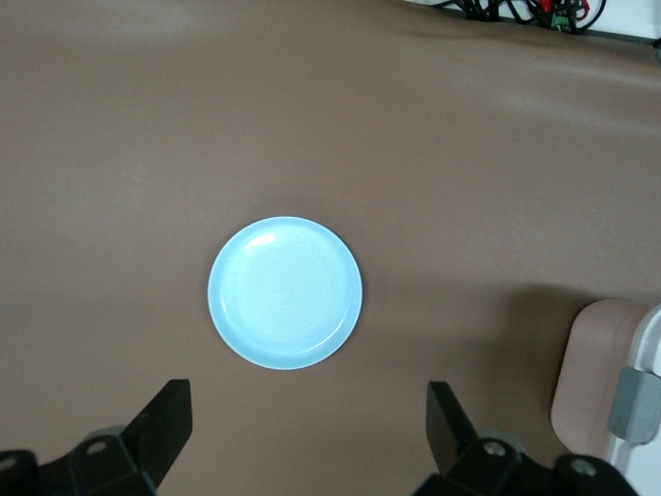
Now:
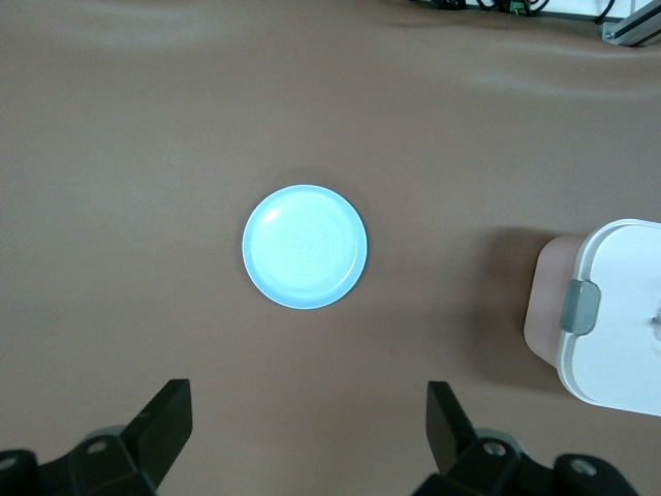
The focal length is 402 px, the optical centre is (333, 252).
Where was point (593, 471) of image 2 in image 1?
on the gripper
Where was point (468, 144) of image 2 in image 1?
[493, 179]
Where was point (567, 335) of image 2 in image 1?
[618, 441]
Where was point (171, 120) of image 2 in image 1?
[138, 128]
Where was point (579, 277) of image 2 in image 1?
[638, 365]
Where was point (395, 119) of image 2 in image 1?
[406, 144]
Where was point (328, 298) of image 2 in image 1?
[310, 357]
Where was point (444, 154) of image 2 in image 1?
[463, 190]
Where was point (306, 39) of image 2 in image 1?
[305, 44]
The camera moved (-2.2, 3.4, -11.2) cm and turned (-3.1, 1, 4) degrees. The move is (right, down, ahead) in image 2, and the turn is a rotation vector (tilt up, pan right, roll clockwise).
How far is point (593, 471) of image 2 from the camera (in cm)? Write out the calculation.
Match in image 1: it moves with the camera, so can't triangulate
Estimated depth ≈ 9.3 cm
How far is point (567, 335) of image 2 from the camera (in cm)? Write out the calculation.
Match in image 1: (618, 441)
Lens distortion: small
Without the rotation = (618, 441) rotated by (3.1, -1, -4) degrees = (613, 394)
Parallax in y = 394 − 335 = 59 px
Pixels from centre = 394 − 252 = 142 px
Depth = (focal length × move down − pixels from centre × move ahead) ÷ parallax = (402 × 3.4 − 142 × (-11.2)) ÷ 59 = (1366.8 − (-1590.4)) ÷ 59 = 2957.2 ÷ 59 = 50.1 cm
